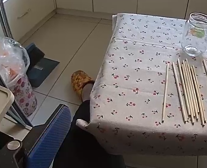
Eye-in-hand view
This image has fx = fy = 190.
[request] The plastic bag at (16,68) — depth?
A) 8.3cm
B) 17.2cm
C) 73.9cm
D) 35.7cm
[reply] C) 73.9cm
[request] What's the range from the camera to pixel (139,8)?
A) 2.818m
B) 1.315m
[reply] B) 1.315m
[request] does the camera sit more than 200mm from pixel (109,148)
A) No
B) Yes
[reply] B) Yes
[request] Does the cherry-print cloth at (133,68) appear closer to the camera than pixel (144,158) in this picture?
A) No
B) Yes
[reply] B) Yes
